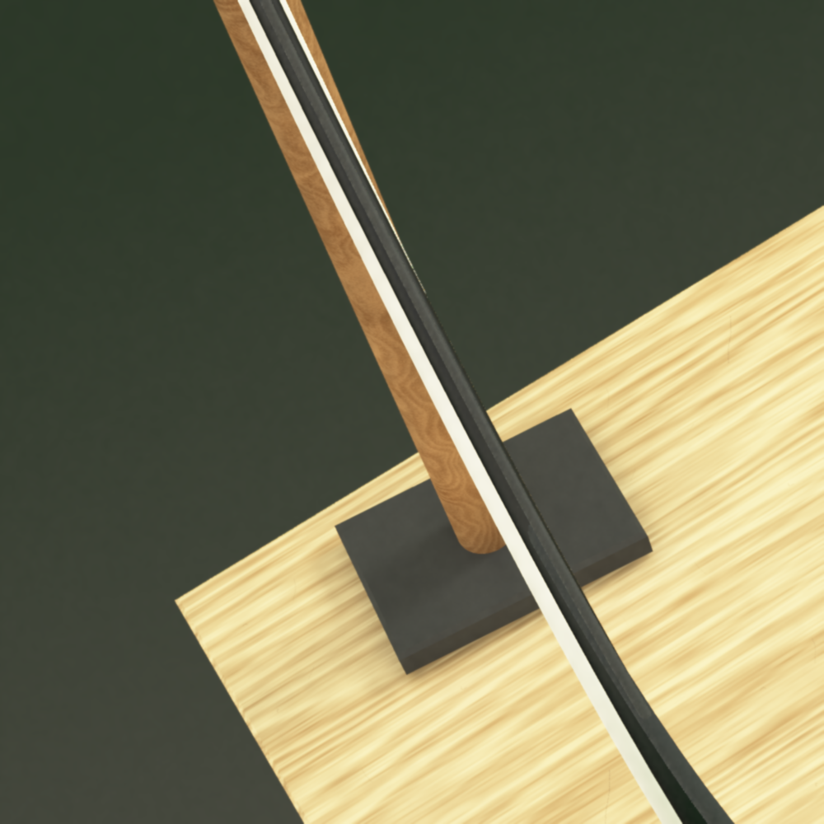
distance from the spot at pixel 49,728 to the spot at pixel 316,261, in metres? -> 0.51
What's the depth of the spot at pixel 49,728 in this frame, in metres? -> 1.95
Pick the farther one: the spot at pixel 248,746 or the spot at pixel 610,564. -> spot at pixel 248,746
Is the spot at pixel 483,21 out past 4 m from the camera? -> no
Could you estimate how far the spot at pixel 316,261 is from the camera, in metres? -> 2.18
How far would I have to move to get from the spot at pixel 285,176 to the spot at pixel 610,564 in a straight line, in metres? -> 1.37
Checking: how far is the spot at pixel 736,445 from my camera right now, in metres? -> 0.96
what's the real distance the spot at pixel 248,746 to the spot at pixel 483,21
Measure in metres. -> 0.80
